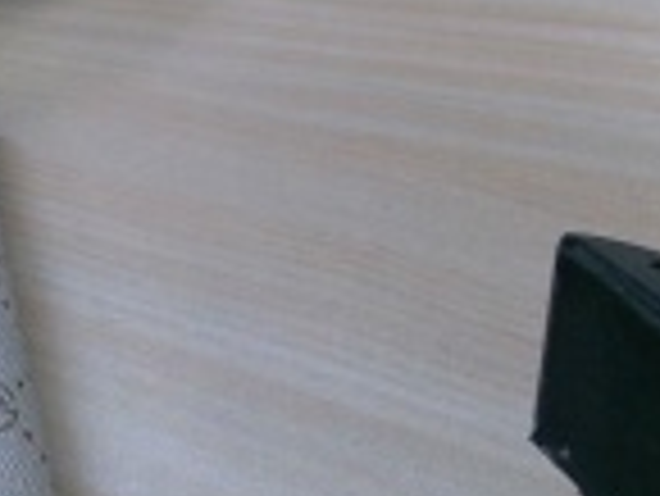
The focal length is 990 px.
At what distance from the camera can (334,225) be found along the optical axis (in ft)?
0.593

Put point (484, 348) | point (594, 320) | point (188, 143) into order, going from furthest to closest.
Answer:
point (188, 143) > point (484, 348) > point (594, 320)

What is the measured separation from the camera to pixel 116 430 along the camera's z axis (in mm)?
162

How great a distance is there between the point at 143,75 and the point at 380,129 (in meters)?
0.051

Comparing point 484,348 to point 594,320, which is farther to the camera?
point 484,348

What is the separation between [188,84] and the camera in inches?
7.93

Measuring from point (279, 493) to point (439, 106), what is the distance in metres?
0.080

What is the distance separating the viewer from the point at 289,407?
163mm

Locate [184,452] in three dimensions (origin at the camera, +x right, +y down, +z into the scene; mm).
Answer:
(-24, 33, 159)

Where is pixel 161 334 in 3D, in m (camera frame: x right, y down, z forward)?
(-0.030, 0.015, 0.171)

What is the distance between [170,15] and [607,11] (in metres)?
0.087

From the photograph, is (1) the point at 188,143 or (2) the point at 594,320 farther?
(1) the point at 188,143

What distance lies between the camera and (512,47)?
7.90 inches

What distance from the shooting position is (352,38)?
0.671ft

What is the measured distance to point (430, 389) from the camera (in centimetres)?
16.3

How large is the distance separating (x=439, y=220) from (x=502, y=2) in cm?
5.4

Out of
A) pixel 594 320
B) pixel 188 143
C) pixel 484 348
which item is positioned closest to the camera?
pixel 594 320

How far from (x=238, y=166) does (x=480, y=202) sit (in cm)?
4.4

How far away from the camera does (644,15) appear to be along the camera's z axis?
20.3 centimetres

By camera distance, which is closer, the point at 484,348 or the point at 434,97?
the point at 484,348

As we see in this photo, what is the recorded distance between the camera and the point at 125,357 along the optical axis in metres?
0.169

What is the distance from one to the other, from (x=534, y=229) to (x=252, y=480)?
0.065 metres

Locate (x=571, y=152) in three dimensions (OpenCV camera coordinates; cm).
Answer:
(4.1, -1.7, 18.6)
